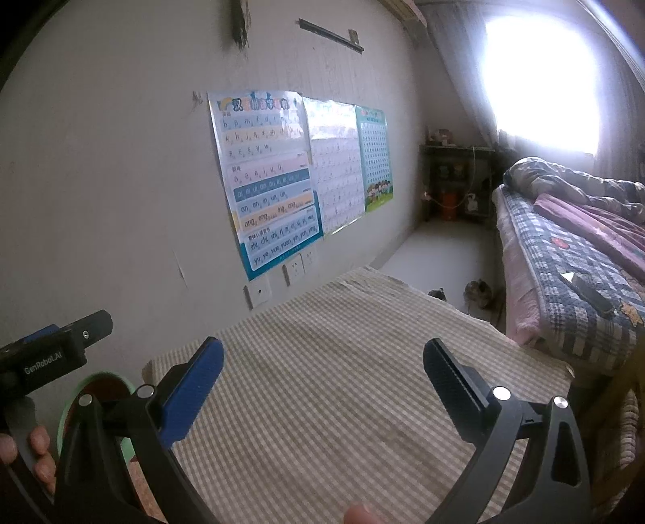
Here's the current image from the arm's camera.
Measured from the camera, the point at (431,263) is 1.485 m away.
Between the point at (441,220) and the point at (131,259), the nearer to the camera turns out to be the point at (131,259).
The range from the camera to the point at (348,217) is 1.147 m.
The range from the camera to the point at (390,94) is 1.307 m.
Comparing the point at (354,192) and the point at (226,109), the smaller distance from the camera belongs to the point at (226,109).
